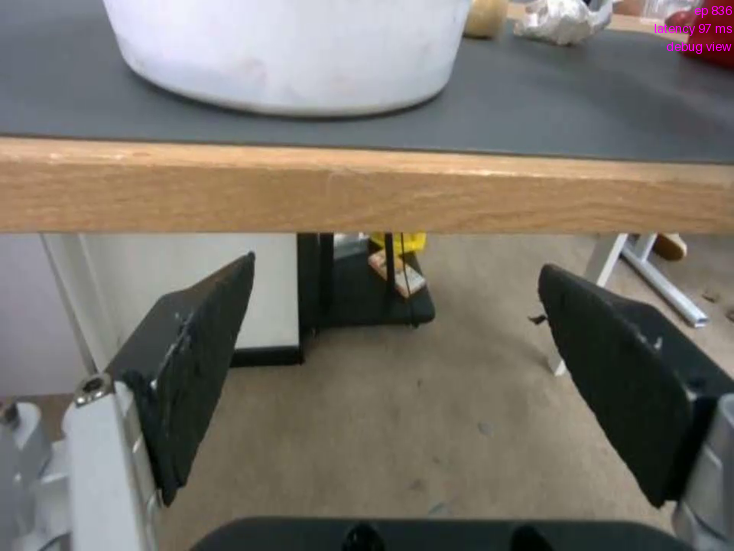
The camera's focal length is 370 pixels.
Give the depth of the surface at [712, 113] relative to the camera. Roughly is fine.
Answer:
About 24 cm from the camera.
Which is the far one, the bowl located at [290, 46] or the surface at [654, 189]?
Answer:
Farther: the surface at [654, 189]
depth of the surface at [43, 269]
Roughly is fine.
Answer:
Around 82 cm.
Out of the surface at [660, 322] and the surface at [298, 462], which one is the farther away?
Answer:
The farther one is the surface at [298, 462].
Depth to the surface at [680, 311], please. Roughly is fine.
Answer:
Estimated at 144 cm.
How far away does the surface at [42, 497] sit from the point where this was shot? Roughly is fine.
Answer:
About 7 cm from the camera.
